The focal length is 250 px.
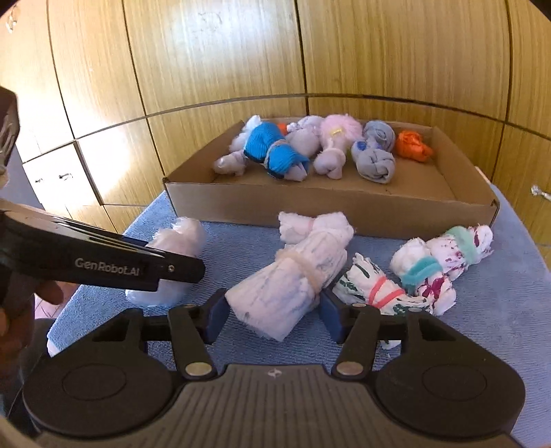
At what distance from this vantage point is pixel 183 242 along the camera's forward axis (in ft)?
0.572

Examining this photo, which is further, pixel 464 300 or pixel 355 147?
pixel 355 147

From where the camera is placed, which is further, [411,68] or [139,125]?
[139,125]

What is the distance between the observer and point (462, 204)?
158 mm

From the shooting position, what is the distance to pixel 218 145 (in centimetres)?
32.0

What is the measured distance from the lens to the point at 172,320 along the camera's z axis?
0.080m

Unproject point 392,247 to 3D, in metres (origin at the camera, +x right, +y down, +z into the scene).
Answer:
(0.093, 0.010, 0.194)

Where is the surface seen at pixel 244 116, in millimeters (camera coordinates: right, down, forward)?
(-56, -197, 391)

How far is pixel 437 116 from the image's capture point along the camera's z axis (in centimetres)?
29.4

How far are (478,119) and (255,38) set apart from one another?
1.181ft

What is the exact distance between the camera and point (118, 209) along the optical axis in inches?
25.56

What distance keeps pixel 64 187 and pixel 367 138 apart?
3.123 ft

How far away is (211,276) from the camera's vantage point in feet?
0.640

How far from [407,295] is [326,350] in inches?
2.28

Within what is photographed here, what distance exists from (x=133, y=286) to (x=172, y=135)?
43.5cm

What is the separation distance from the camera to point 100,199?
2.118ft

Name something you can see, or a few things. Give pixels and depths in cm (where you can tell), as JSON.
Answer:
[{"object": "rubber band", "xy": [308, 269]}, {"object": "blue towel", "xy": [499, 310]}, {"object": "red band", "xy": [374, 292]}, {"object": "cardboard box", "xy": [310, 203], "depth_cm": 20.2}]

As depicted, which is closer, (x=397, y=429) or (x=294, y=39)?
(x=397, y=429)
